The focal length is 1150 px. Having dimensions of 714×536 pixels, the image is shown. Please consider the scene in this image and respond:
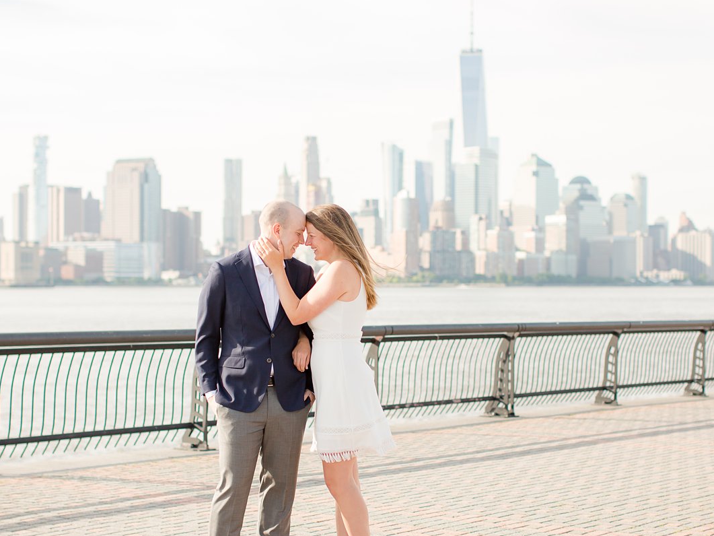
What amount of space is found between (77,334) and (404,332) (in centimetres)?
388

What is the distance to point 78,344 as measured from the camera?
9639mm

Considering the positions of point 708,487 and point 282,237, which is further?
point 708,487

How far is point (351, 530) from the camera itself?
212 inches

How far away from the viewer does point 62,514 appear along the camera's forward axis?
732 cm

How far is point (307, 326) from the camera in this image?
5418mm

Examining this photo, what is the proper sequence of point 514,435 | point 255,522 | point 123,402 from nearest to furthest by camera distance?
1. point 255,522
2. point 514,435
3. point 123,402

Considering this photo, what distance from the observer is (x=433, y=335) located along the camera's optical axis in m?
12.7

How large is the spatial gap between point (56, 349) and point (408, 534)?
390cm

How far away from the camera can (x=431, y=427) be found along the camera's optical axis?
40.3 feet

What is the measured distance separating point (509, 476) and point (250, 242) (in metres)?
4.57

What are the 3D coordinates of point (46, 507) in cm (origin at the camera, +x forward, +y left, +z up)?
(756, 207, -159)

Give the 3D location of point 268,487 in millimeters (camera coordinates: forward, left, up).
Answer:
(5372, 418, -1032)

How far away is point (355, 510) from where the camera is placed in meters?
5.40

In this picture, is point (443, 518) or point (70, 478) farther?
point (70, 478)

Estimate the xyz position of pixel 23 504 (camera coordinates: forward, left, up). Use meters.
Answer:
(7.68, 2.25, -1.59)

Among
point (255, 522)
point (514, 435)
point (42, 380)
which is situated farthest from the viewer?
point (42, 380)

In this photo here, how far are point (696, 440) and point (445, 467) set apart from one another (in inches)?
141

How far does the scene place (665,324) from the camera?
16.2 meters

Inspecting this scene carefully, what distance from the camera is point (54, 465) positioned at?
946cm

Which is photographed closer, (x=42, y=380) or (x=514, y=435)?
(x=514, y=435)

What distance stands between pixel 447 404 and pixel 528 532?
247 inches

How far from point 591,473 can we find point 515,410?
5.61 m
